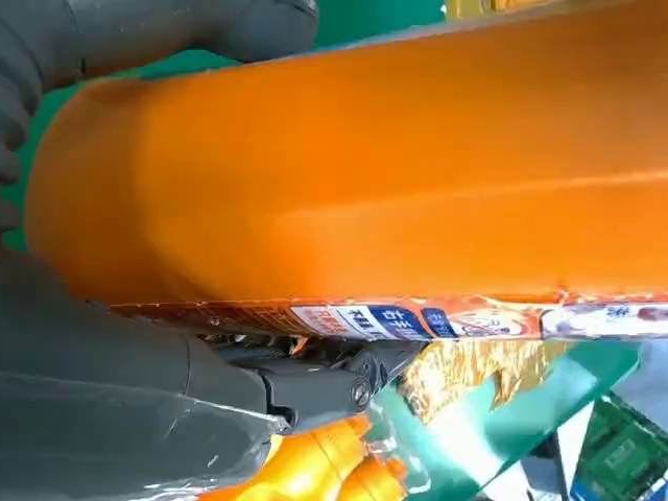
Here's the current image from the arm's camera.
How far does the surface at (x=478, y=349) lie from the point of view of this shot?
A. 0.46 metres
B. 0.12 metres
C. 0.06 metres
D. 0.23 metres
A. 0.46 metres
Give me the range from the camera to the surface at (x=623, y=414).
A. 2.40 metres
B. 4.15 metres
A. 2.40 metres
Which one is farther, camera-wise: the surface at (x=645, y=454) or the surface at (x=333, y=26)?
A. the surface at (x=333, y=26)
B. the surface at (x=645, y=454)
B. the surface at (x=645, y=454)
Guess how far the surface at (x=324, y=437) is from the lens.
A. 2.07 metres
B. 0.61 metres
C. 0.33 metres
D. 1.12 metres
C. 0.33 metres
